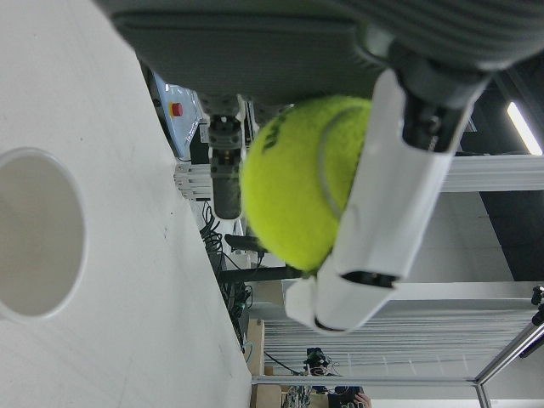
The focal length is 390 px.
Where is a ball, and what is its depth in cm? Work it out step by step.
Pixel: (306, 184)
Edge pixels: (272, 253), (321, 98)
Apparent size = √((321 - 272)² + (253 - 98)²) = 163 px
True size ≈ 4.5 cm
Depth = focal length · true size / apparent size = 390 · 4.5 / 163 = 10.8 cm
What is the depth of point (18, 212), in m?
0.254
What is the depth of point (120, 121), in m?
0.513
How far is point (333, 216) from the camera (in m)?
0.101
